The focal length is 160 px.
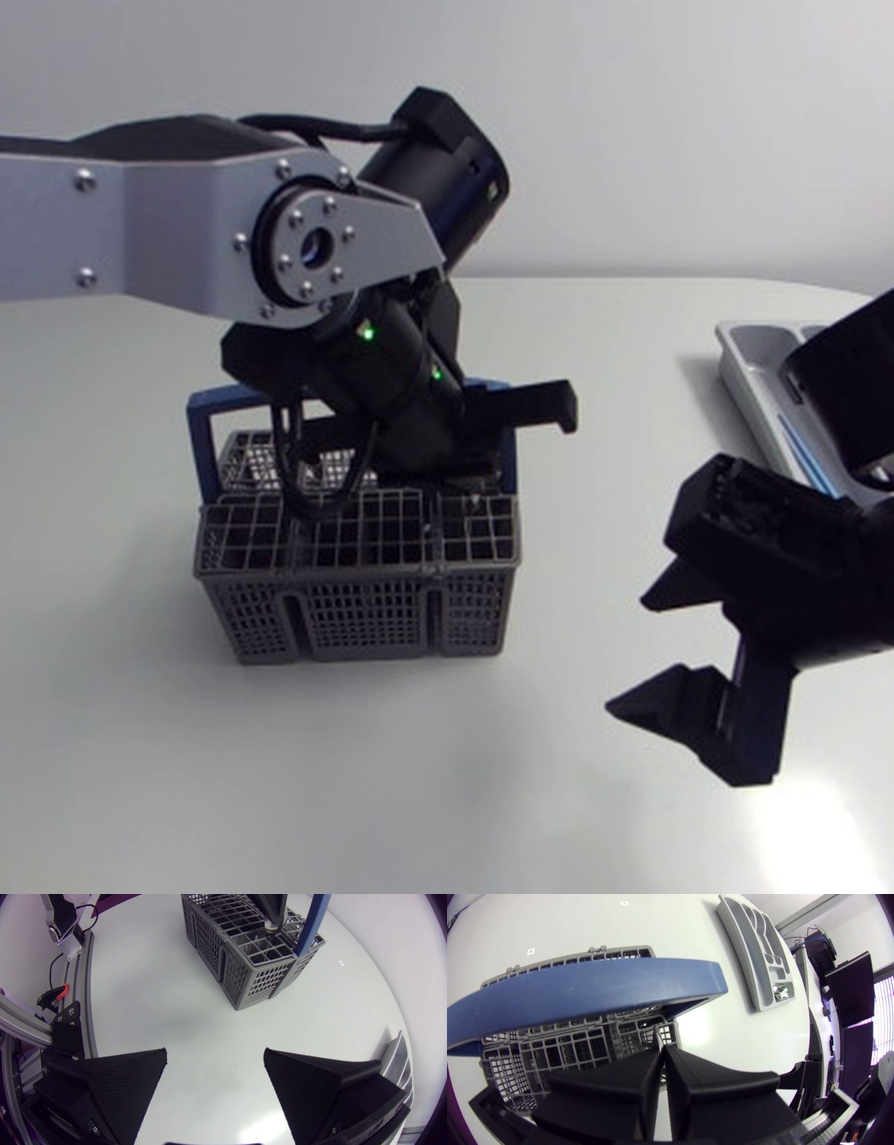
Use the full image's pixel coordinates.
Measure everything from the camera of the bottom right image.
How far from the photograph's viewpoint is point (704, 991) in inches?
2.39

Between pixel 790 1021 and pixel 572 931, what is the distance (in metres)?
0.706

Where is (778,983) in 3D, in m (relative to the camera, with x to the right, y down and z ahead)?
(0.364, -0.077, 0.405)

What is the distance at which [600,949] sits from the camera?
0.142 meters

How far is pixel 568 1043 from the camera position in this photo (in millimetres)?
116

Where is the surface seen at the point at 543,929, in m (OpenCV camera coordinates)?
(-0.251, -0.163, 0.229)

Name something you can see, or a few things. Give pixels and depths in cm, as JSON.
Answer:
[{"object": "organizer", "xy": [758, 950], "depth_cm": 37.8}]

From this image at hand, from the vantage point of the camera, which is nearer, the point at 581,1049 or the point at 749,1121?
the point at 749,1121

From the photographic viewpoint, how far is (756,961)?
0.394 metres

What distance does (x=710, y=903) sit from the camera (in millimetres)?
415

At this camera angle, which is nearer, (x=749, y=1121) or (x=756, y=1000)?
(x=749, y=1121)

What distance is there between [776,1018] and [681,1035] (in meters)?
0.342

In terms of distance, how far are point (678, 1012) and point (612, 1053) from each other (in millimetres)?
68

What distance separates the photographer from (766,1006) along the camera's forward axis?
367 millimetres

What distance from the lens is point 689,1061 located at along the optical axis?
0.225 ft

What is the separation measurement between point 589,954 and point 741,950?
368mm

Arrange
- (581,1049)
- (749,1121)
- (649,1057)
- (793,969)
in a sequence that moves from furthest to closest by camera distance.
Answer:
1. (793,969)
2. (581,1049)
3. (649,1057)
4. (749,1121)

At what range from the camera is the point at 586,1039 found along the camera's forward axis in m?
0.121
